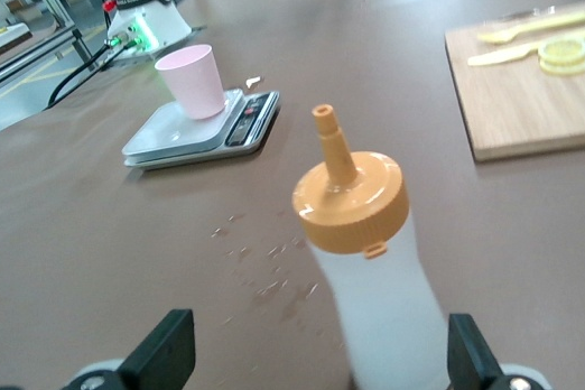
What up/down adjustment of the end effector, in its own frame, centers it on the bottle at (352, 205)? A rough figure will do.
Up 39 mm.
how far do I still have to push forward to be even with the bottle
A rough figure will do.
26 mm.
